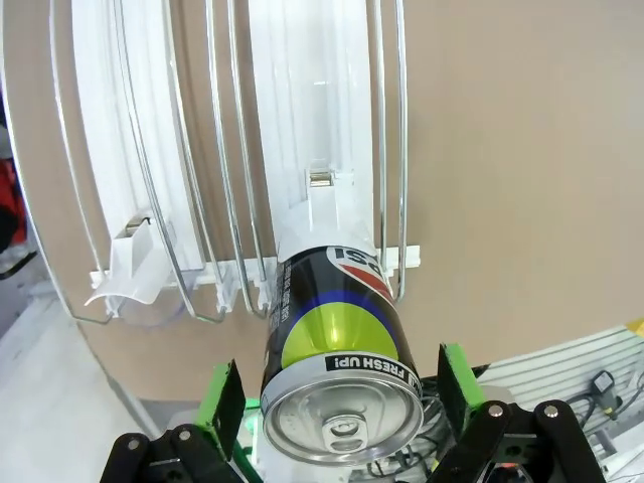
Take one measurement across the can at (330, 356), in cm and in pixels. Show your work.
Actual size ≈ 5.2 cm
Edge pixels: (266, 356), (411, 356)
Size in the image = 411 − 266 = 145 px
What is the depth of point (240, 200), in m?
0.22
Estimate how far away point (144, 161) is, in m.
0.20
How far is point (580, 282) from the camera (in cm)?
27.8
